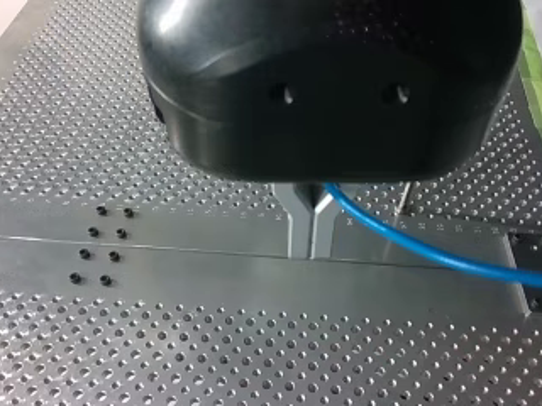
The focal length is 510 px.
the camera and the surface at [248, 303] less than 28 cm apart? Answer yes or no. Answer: No
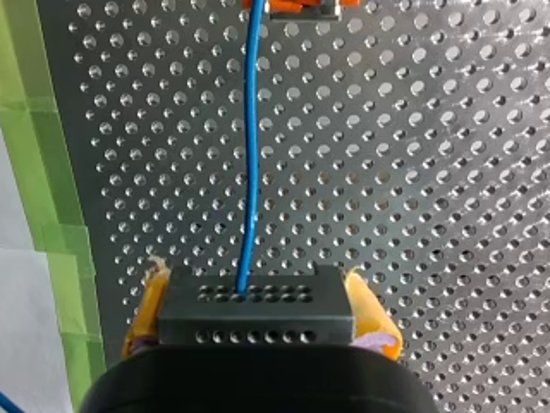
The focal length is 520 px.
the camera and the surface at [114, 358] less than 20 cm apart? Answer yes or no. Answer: No
